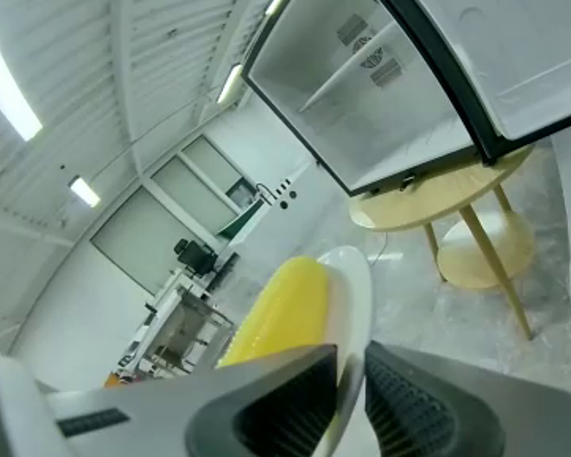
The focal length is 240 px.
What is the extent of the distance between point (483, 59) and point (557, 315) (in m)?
0.93

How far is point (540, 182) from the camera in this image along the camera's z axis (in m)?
0.82

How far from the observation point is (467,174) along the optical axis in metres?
0.36

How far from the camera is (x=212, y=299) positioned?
4.69 meters

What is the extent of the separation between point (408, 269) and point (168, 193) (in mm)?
5494

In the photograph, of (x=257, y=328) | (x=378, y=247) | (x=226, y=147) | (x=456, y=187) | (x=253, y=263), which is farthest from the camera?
(x=226, y=147)

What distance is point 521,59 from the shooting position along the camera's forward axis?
174 millimetres

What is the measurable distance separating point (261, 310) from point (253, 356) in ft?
0.09

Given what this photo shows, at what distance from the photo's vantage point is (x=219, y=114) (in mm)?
5359

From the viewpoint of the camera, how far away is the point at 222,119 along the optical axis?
17.678ft

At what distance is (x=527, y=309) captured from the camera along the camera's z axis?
573 millimetres

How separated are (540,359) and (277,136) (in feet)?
18.37

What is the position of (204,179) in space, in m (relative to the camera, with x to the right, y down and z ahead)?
(-1.861, -1.104, 5.564)

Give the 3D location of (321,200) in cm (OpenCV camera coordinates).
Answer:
(48.2, -39.0, 321.8)

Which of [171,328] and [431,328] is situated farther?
[171,328]

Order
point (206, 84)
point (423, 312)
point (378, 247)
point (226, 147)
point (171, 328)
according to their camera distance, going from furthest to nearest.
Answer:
point (226, 147) > point (206, 84) > point (171, 328) > point (378, 247) > point (423, 312)

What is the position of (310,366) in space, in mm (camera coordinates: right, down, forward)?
(8, 54, 86)

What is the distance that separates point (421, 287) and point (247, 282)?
3096mm

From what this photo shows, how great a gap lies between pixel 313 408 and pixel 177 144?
6.20 metres

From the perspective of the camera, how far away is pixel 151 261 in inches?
205.63

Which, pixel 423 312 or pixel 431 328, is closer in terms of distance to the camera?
pixel 431 328

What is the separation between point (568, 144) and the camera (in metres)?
0.32

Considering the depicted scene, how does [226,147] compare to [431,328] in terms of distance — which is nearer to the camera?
[431,328]
